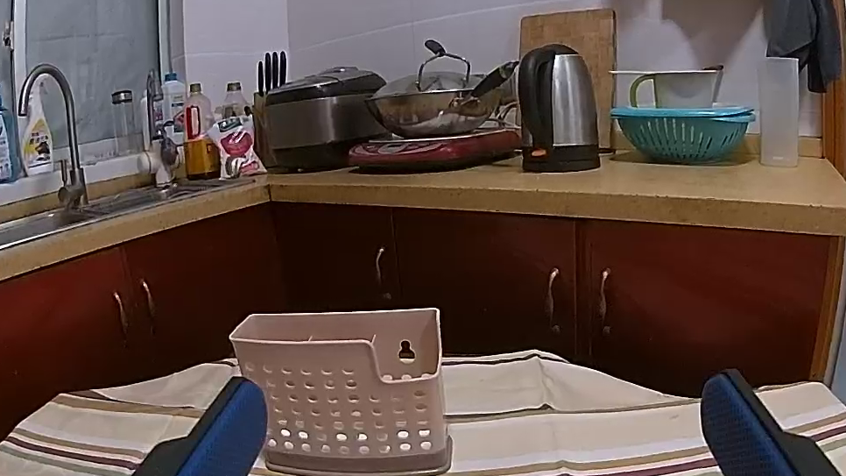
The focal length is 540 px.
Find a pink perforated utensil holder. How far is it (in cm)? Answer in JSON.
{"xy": [354, 390], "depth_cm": 43.4}
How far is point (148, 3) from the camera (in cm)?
144.7
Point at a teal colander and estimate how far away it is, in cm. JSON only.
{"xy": [660, 132], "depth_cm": 97.0}
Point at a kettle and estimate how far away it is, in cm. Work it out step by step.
Position in the image: (553, 77)
Endpoints: (520, 110), (596, 105)
Size in pixels = √((596 − 520)² + (110 − 105)²) = 76 px
True size ≈ 14.1 cm
Distance = focal length × true size / size in pixels = 540 × 14.1 / 76 = 100.2 cm
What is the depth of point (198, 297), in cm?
98.6
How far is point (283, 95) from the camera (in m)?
1.220
